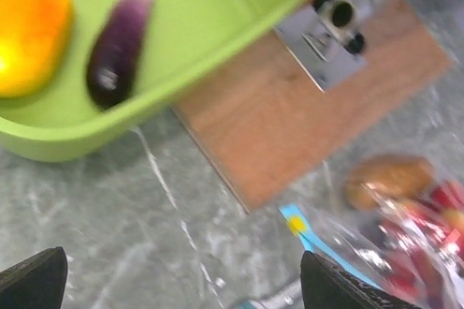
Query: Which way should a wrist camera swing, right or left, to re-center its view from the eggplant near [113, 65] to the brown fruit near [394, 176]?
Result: right
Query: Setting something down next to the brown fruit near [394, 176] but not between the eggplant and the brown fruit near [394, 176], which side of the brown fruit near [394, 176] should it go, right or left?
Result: right
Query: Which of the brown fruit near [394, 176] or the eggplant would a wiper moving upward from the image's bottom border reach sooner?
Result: the brown fruit
